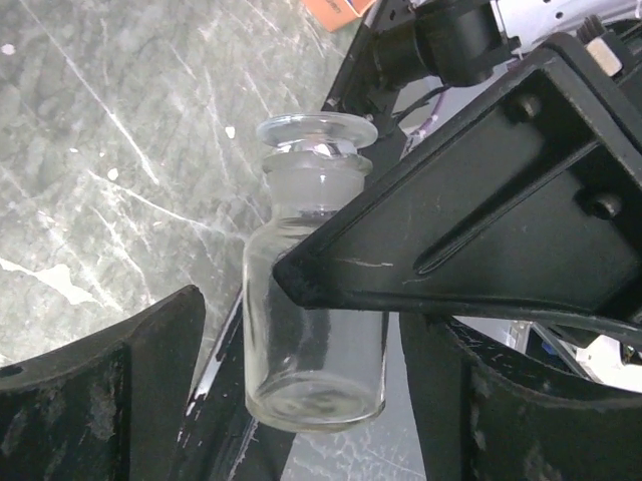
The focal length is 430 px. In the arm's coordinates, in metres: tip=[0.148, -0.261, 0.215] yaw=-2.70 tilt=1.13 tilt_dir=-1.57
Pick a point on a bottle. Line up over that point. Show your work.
Bottle: at (314, 350)
Going straight down, the gripper lands at: (300, 293)
Offset right in the image ~ -0.014 m (measured in the arm's xy plane; from this camera angle, the point appears right of the landing spot)
Offset up in the image ~ -0.014 m
Image right, in the arm's axes = (cos(yaw), sin(yaw)) = (cos(-2.70), sin(-2.70)) = (-0.904, -0.427)
Image up, in the arm's axes = (-sin(yaw), cos(yaw)) = (0.427, -0.904)
Move = offset right * image right + offset up * image up = -0.014 * (-0.904, -0.427) + (-0.014) * (0.427, -0.904) = (0.007, 0.019) m
Goal = tip + move = (0.148, -0.261) + (0.007, 0.019) = (0.155, -0.242) m
Length of the move = sqrt(0.007**2 + 0.019**2) = 0.02025 m
Already lined up (within 0.02 m)? 0.02025 >= 0.02, so no
